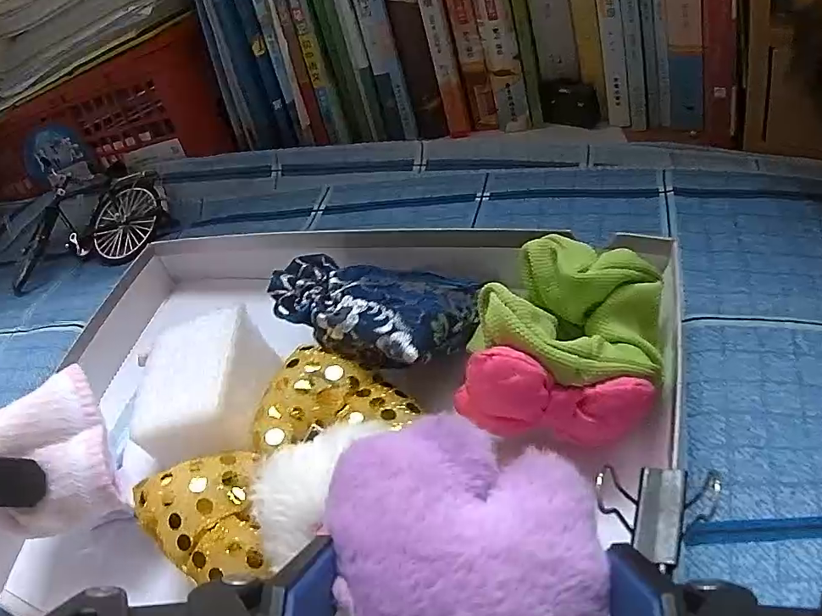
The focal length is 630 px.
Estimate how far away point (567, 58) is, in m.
0.399
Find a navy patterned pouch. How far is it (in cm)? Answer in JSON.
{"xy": [377, 309], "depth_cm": 24.3}
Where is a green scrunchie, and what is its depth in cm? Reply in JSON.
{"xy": [582, 309], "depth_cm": 22.8}
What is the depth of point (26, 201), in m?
0.482
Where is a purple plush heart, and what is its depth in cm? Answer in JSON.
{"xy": [470, 546], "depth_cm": 11.7}
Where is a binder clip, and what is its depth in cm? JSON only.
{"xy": [663, 513], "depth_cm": 18.3}
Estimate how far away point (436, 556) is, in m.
0.116
